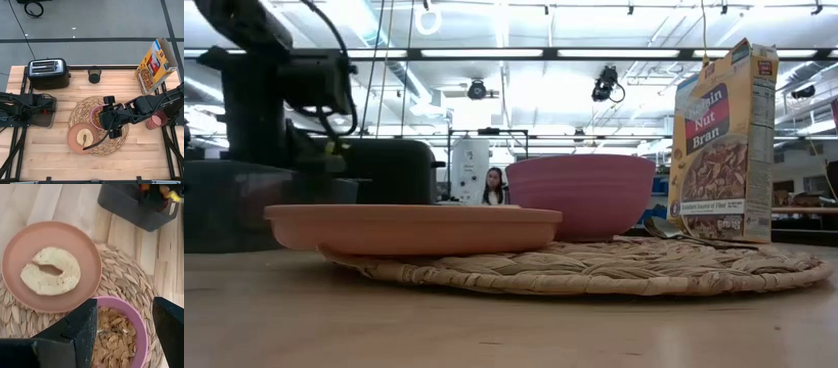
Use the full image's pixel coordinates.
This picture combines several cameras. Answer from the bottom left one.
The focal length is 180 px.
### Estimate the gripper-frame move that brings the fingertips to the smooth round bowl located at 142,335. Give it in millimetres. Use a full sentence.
The move that takes the tool tip to the smooth round bowl located at 142,335, in its own frame, is 47 mm to the right, 164 mm down and 163 mm forward.

